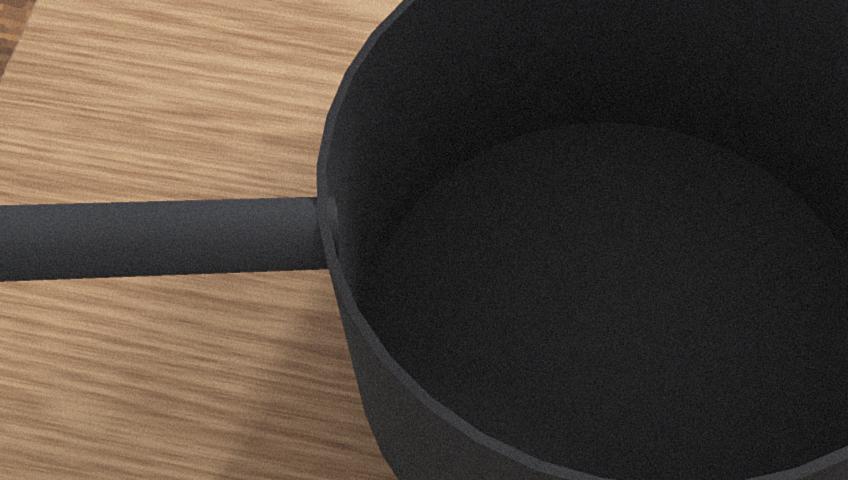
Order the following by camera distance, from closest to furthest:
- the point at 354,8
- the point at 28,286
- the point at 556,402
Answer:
the point at 556,402
the point at 28,286
the point at 354,8

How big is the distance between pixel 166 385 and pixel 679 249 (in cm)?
19.9

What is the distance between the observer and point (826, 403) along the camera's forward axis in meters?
0.477

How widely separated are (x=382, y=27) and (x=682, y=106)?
14.9 centimetres

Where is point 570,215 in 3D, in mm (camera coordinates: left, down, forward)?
(-57, -9, 518)

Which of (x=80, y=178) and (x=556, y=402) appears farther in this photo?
(x=80, y=178)

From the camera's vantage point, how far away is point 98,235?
0.379 metres

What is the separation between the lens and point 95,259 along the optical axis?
0.380 metres

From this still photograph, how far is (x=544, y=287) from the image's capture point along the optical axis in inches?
19.82

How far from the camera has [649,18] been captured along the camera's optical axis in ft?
1.586

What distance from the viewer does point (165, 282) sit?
1.689ft

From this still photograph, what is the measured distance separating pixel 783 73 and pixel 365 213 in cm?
15.7

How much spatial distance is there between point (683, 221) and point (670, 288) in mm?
30

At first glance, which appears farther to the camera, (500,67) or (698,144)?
(698,144)

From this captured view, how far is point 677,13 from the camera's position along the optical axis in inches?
18.86

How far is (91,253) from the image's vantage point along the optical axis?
379mm

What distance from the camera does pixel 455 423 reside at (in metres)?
0.359

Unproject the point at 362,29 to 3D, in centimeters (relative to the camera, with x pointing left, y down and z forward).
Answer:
(2.6, -9.0, 57.3)

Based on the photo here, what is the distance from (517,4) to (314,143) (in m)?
0.117

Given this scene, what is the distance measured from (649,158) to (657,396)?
0.333 feet

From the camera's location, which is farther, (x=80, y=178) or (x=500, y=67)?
(x=80, y=178)

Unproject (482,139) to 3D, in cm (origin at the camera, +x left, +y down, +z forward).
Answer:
(-2.3, -3.9, 52.6)

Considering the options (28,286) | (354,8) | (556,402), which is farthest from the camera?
(354,8)
